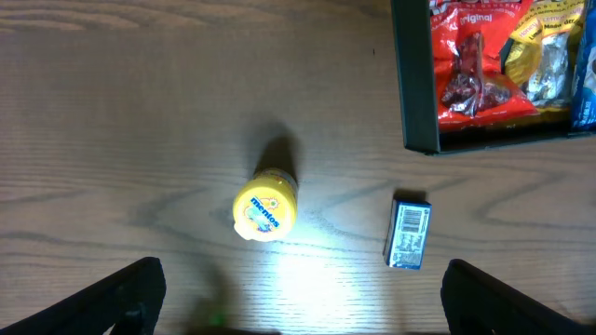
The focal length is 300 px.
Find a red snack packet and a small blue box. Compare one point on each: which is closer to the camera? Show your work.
Red snack packet: pixel (482, 100), depth: about 28.3 cm
Small blue box: pixel (411, 213), depth: about 33.1 cm
Compare the depths: 28.3 < 33.1
Closer to the camera: red snack packet
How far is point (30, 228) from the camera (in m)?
0.361
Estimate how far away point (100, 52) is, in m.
0.330
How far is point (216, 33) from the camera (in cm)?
32.6
